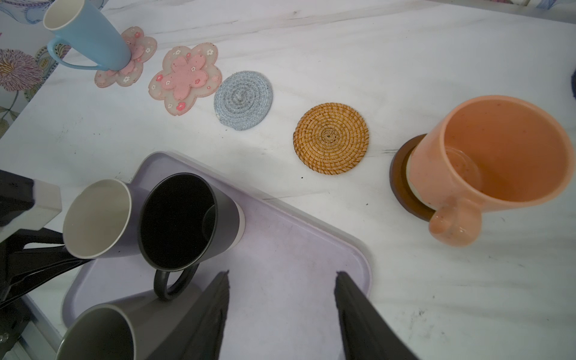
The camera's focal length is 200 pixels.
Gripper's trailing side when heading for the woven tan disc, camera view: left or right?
Left

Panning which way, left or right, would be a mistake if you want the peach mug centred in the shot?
Left

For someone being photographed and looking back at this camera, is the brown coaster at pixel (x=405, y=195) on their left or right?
Left

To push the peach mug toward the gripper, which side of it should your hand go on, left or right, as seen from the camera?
Right

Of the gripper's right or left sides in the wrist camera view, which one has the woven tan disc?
Right

